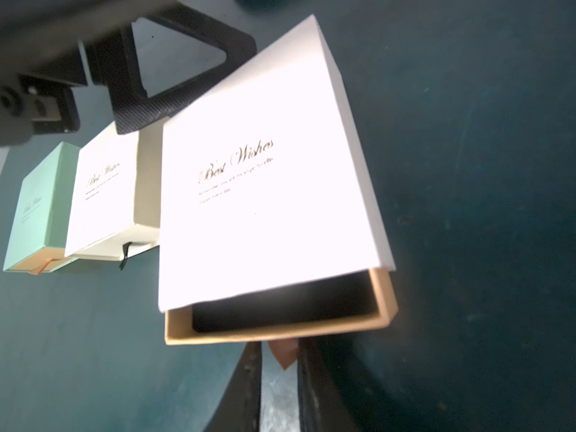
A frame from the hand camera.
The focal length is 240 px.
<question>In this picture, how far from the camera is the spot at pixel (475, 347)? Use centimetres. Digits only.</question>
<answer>8.6</answer>
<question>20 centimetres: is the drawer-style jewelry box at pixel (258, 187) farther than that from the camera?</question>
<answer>no</answer>
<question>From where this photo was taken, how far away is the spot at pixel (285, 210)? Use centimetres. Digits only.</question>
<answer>8.4</answer>
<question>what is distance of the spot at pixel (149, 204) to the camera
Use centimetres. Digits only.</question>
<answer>13.6</answer>
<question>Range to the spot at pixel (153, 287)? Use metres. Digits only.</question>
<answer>0.164</answer>
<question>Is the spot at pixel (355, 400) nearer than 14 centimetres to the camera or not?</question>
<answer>yes</answer>
